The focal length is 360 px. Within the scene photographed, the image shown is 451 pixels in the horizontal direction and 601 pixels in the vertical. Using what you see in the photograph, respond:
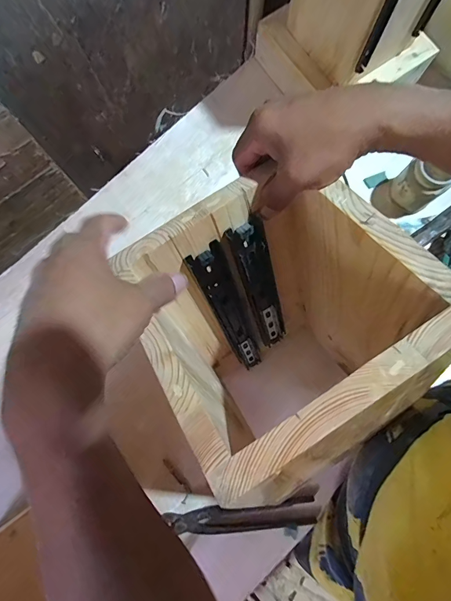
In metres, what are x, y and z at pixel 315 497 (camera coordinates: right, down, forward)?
(0.131, 0.286, 0.524)

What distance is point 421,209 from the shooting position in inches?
22.30

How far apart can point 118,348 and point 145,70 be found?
85.8cm

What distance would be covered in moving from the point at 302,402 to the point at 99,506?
42.0 cm

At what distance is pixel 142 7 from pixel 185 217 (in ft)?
2.167

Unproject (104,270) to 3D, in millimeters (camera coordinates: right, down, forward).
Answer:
(-73, -18, 218)

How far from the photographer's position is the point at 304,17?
1.648 feet

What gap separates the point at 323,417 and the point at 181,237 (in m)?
0.175

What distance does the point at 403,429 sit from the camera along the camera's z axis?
1.241ft

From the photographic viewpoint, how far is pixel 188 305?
36.8cm

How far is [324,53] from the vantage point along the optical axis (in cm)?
52.0

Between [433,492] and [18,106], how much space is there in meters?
0.850

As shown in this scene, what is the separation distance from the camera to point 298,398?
0.550 metres

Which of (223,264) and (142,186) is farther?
(142,186)

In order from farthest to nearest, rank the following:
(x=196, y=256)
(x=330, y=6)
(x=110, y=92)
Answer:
(x=110, y=92), (x=330, y=6), (x=196, y=256)

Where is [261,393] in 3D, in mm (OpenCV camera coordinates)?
(55, 143, 554)

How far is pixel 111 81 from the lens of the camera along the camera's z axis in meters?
0.791

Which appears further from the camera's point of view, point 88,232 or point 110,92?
point 110,92

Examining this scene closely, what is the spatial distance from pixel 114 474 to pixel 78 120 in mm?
844

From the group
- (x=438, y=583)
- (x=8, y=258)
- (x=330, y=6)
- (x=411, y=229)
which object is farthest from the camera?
(x=8, y=258)

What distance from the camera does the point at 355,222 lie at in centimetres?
25.5

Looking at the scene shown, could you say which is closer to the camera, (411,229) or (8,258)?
(411,229)

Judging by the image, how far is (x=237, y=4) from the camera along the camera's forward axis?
87.9 cm
